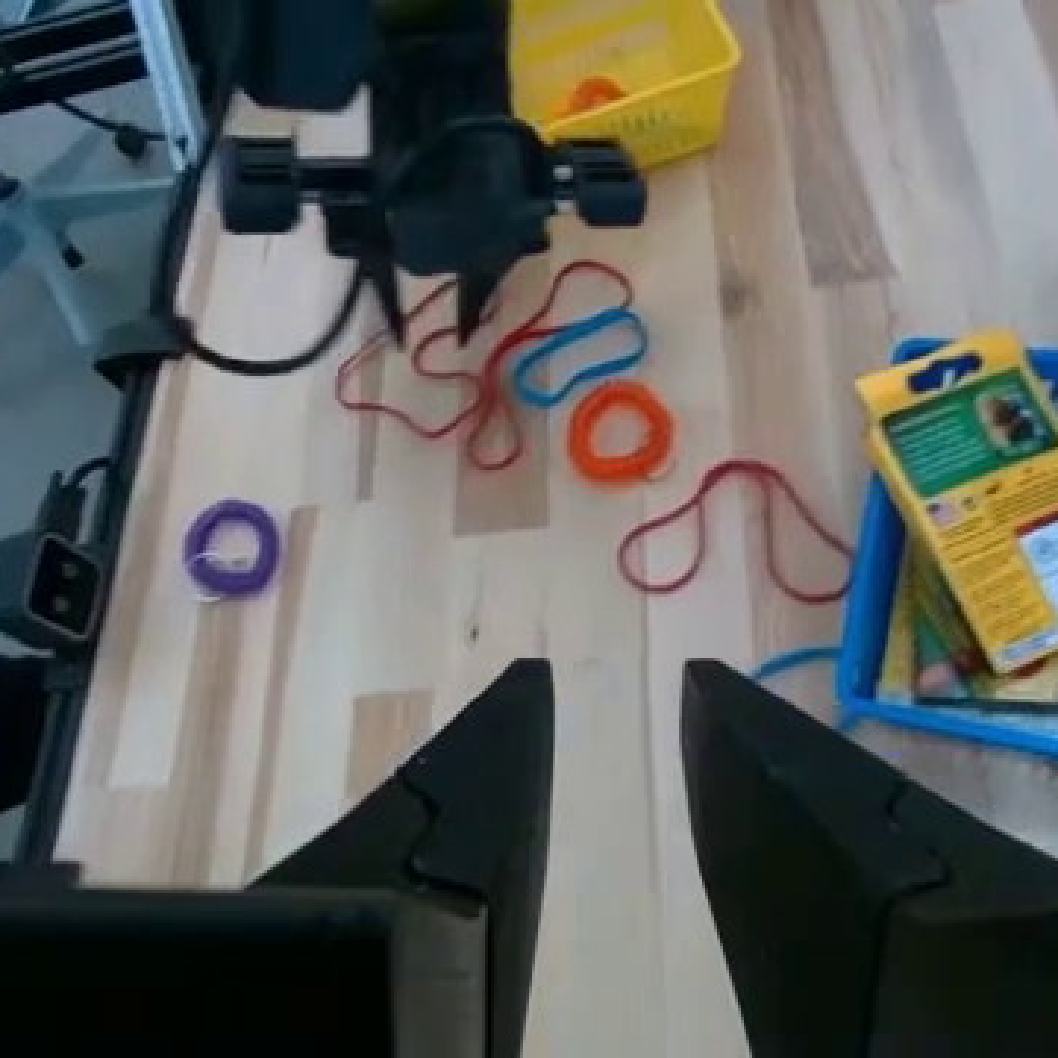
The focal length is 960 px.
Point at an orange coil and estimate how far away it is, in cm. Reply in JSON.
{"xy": [627, 468], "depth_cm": 44.0}
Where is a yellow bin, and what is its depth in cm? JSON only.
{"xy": [659, 45], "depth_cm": 55.1}
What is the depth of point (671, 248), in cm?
49.6
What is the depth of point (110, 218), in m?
1.880
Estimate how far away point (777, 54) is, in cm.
53.9
